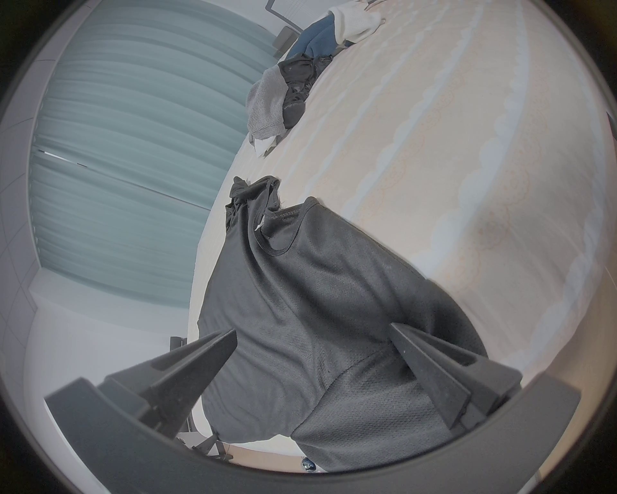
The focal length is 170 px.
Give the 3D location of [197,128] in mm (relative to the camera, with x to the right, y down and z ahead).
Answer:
(-924, -995, 1046)

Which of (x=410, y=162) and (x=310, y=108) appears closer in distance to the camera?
(x=410, y=162)

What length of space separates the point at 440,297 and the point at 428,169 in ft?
0.271

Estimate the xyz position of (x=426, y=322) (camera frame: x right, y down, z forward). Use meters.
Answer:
(0.063, 0.040, 0.073)

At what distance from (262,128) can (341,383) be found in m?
0.413

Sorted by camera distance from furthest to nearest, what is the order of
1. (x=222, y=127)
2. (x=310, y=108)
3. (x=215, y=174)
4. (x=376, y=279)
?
(x=215, y=174), (x=222, y=127), (x=310, y=108), (x=376, y=279)

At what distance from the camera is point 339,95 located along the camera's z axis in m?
0.207

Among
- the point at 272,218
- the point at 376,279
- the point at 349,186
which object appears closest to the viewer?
the point at 376,279

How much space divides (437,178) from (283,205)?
0.191 m

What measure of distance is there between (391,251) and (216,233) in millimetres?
705

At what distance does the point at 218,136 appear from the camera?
3.775 feet

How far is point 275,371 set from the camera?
0.487ft

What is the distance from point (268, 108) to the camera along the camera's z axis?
10.85 inches

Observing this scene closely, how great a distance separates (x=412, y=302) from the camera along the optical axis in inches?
3.23

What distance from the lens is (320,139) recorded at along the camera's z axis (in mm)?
210

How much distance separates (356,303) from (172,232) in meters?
2.035

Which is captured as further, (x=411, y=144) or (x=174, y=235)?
(x=174, y=235)

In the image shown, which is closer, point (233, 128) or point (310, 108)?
point (310, 108)

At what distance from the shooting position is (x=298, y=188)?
215 millimetres

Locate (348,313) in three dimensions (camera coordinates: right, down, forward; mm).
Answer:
(27, 45, 109)

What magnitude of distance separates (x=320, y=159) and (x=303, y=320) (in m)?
0.184

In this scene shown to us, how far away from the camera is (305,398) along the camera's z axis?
0.360ft

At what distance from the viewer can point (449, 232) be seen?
0.076 m
